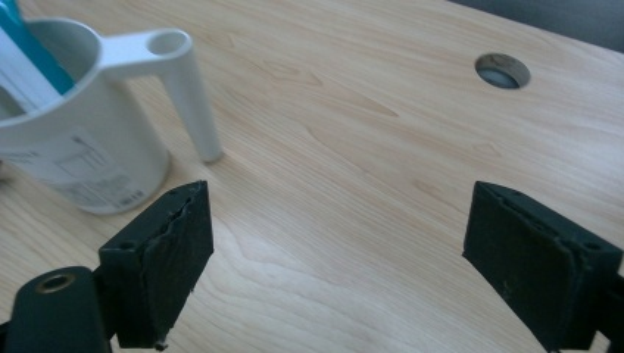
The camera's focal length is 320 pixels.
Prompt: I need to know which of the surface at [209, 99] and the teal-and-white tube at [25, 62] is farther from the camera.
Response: Depth comparison of the surface at [209, 99] and the teal-and-white tube at [25, 62]: the farther is the surface at [209, 99].

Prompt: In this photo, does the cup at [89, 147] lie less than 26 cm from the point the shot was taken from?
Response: yep

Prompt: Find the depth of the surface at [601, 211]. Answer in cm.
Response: The camera sees the surface at [601, 211] at a depth of 22.0 cm.

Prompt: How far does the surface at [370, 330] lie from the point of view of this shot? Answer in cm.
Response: By my estimate, the surface at [370, 330] is 18.1 cm from the camera.

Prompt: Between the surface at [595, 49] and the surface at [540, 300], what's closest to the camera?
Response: Between the surface at [595, 49] and the surface at [540, 300], the one that comes first in depth is the surface at [540, 300].

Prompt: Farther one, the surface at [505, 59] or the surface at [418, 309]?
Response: Ranking the surface at [505, 59] and the surface at [418, 309] by depth, the farther comes out as the surface at [505, 59].

